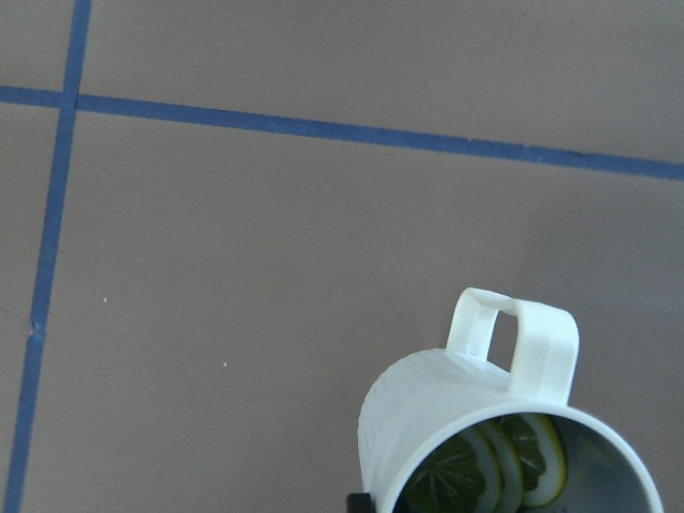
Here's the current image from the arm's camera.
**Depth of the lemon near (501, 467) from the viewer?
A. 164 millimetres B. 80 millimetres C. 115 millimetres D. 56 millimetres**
A. 164 millimetres

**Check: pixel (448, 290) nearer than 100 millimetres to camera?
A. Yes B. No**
B. No

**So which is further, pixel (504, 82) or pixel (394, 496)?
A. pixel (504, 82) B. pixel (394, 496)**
A. pixel (504, 82)

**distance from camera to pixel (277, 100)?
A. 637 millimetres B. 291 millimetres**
B. 291 millimetres

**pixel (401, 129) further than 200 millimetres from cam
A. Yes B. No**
A. Yes

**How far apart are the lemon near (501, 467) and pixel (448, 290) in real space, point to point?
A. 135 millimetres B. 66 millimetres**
A. 135 millimetres

